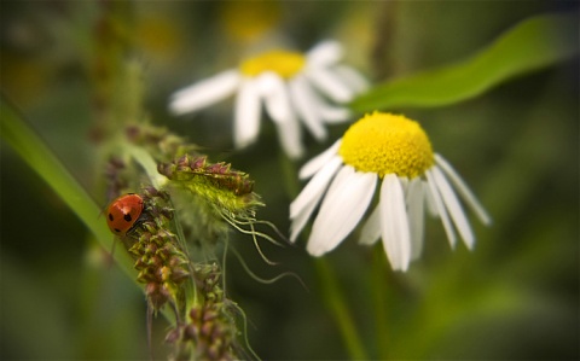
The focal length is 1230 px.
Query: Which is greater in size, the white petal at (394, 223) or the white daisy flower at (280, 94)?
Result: The white daisy flower
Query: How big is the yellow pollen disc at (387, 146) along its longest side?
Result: About 1.3 cm
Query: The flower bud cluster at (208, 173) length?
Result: About 1.1 cm
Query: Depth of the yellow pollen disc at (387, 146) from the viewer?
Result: About 16.9 cm
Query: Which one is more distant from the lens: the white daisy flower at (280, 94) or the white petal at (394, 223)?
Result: The white daisy flower
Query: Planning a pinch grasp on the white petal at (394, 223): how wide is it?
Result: About 0.4 cm
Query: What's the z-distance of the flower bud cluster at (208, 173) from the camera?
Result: About 14.9 cm
